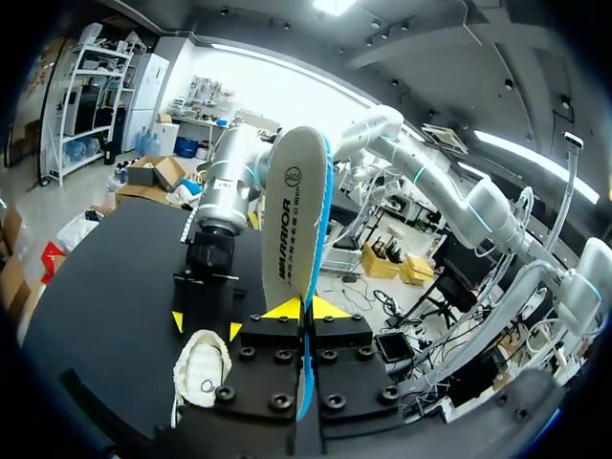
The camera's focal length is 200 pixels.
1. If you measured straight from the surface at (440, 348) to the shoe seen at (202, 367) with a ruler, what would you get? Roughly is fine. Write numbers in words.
One hundred sixty-three centimetres.
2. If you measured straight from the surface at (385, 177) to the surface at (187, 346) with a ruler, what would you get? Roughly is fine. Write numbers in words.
One hundred seventy-nine centimetres.
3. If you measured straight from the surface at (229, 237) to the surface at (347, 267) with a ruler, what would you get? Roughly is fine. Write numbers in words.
One hundred eighty centimetres.
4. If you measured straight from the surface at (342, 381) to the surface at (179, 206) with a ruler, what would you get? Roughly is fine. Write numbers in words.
One hundred twenty-three centimetres.
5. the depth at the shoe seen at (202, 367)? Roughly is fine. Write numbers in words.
Twenty-three centimetres.
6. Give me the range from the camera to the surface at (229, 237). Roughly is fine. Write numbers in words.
Thirty-two centimetres.
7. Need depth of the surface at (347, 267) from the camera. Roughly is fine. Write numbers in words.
One hundred ninety-nine centimetres.
